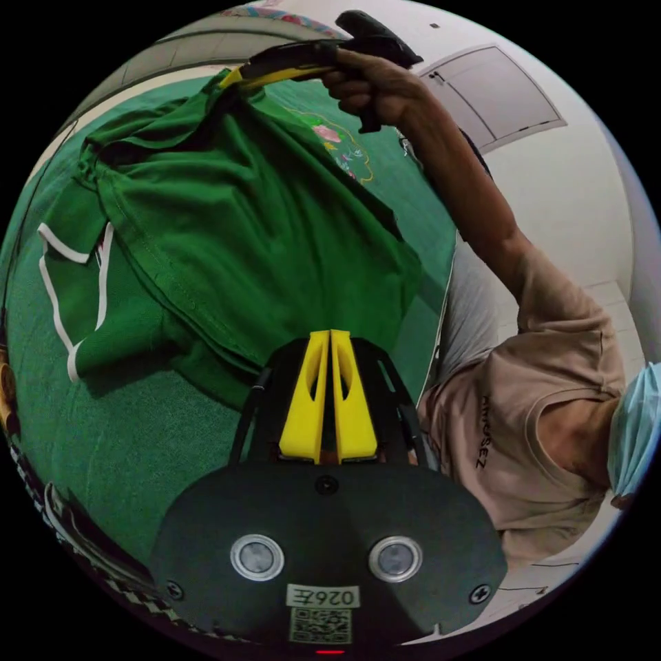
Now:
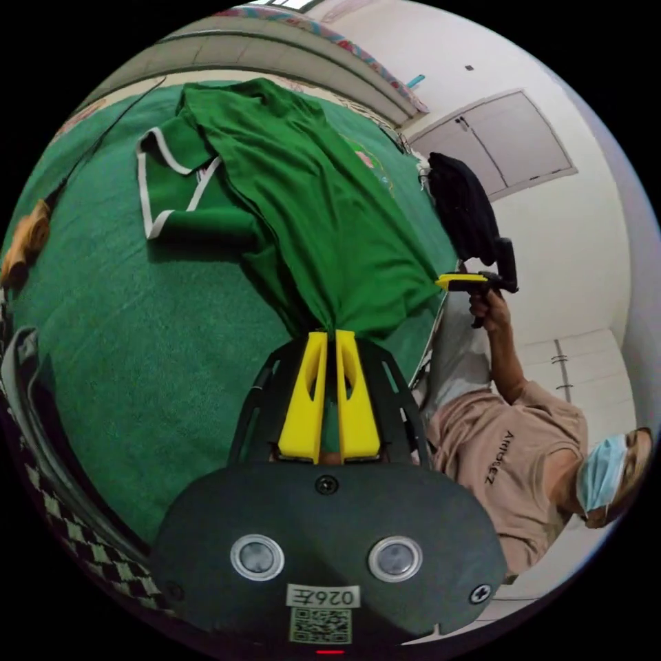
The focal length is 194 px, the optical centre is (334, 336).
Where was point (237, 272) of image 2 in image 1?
[176, 380]
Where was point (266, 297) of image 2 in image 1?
[218, 400]
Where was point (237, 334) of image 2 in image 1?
[203, 449]
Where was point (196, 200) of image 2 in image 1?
[103, 300]
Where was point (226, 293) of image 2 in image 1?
[173, 411]
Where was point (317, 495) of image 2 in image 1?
on the gripper
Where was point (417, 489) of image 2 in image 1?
on the gripper
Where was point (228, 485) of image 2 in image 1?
on the gripper
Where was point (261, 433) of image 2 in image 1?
on the gripper
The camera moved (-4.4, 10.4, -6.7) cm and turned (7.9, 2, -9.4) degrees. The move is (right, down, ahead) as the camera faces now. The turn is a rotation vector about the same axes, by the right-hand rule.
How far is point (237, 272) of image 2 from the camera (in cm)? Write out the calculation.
Same point in image 1: (176, 380)
Lens distortion: too large to triangulate
Depth by eye ≈ 19.1 cm
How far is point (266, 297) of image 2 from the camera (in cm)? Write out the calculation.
Same point in image 1: (218, 400)
Lens distortion: too large to triangulate
Depth by eye ≈ 20.9 cm
